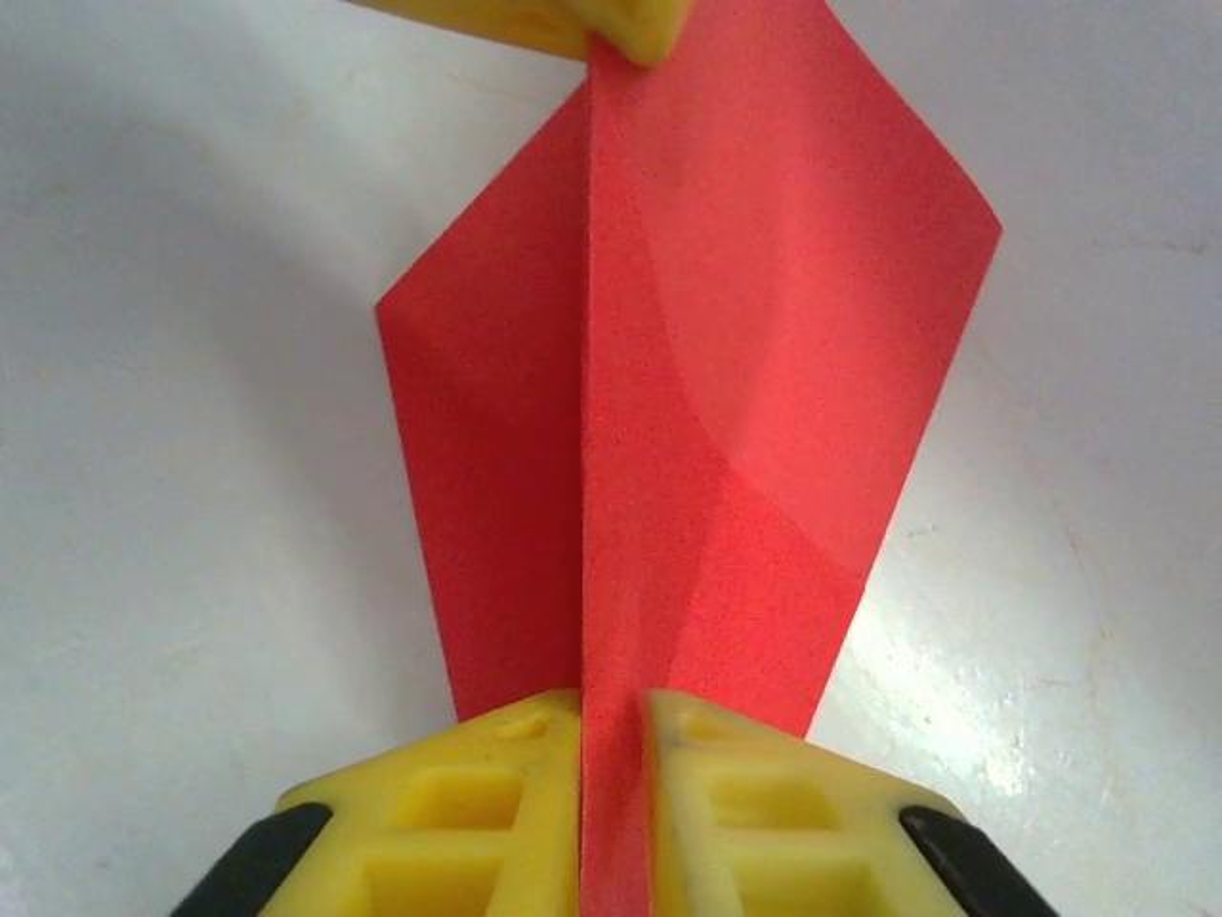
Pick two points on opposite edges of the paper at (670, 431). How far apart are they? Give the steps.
True size ≈ 9.6 cm
Endpoints: (441, 243), (861, 589)
Size in the image = √((861 - 441)² + (589 - 243)²) = 544 px
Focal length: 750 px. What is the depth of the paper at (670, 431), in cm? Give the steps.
Distance from the camera = focal length × true size / size in the image = 750 × 9.6 / 544 = 13.2 cm
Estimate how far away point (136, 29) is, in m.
0.14
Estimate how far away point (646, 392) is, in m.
0.12
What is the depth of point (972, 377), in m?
0.15
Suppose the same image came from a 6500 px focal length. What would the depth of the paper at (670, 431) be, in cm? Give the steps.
Distance from the camera = focal length × true size / size in the image = 6500 × 9.6 / 544 = 114.7 cm
